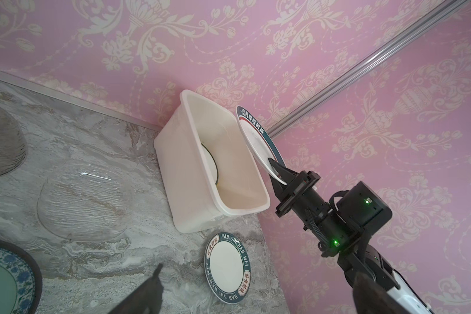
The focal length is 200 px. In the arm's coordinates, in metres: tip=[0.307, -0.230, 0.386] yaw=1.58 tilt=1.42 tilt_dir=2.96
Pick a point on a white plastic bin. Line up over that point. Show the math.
White plastic bin: pixel (206, 204)
Where the gripper would land: below the image
Offset right in the image ~ 0.115 m
Offset up in the image ~ 0.253 m
Image right, in the arm's axes = (cos(yaw), sin(yaw)) = (cos(1.58), sin(1.58)) = (-0.009, 1.000)
Image up, in the arm's axes = (-sin(yaw), cos(yaw)) = (-1.000, -0.009)
Move = offset right * image right + offset up * image up = 0.115 * (-0.009, 1.000) + 0.253 * (-1.000, -0.009) = (-0.254, 0.113) m
Goal = tip + move = (0.307, -0.230) + (-0.254, 0.113) = (0.053, -0.117) m
Length of the move = sqrt((-0.254)**2 + 0.113**2) = 0.278 m
Lined up to begin with (within 0.02 m)? 0.278 >= 0.02, so no
